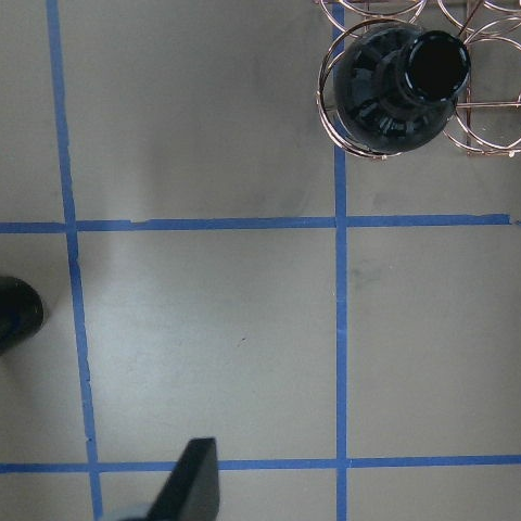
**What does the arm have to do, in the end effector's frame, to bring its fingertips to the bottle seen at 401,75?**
right 0.6 in, up 5.1 in and forward 2.1 in

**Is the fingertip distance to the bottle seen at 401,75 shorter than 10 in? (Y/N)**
Y

